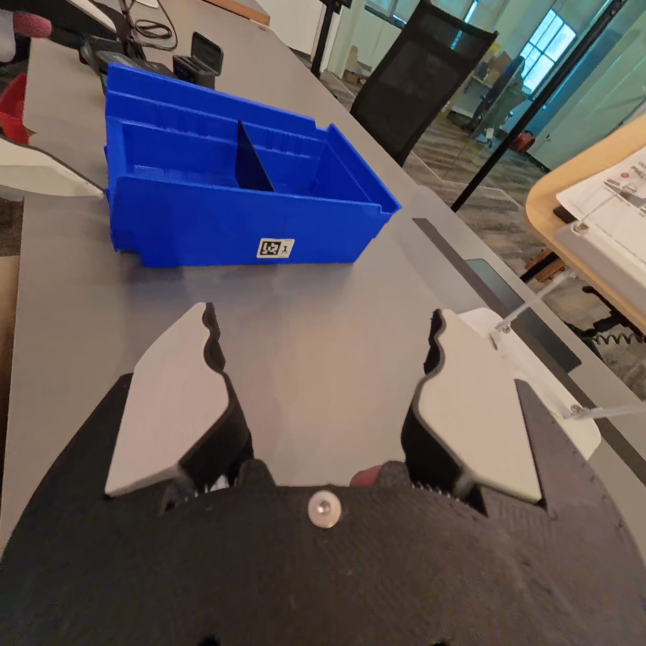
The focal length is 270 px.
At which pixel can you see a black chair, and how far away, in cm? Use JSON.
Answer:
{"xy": [412, 77], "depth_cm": 102.7}

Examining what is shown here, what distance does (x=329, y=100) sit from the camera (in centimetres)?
90.1

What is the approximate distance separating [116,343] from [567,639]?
0.278 metres

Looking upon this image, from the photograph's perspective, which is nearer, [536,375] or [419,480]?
[419,480]

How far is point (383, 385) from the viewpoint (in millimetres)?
292

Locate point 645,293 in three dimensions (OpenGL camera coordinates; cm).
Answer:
(26.8, 2.4, -22.5)

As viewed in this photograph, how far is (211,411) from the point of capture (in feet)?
0.232

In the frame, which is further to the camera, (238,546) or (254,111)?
(254,111)

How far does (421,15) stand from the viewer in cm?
102.4

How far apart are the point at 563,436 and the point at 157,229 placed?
0.289m

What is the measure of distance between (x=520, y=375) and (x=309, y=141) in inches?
18.02

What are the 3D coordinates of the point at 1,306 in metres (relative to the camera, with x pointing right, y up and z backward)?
(-0.265, 0.014, -0.223)

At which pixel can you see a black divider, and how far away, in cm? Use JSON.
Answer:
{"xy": [253, 164], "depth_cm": 33.8}

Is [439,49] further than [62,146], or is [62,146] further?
[439,49]

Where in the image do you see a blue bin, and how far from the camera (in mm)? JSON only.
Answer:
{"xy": [244, 216], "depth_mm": 257}

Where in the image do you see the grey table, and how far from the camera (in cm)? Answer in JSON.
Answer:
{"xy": [314, 367], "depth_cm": 27.6}

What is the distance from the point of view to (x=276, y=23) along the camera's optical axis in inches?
146.40

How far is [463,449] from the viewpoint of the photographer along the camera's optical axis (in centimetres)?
6.4

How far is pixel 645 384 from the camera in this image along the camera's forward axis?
1.961 meters

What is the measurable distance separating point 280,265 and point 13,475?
0.918 ft

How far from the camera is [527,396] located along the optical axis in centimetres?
7.7
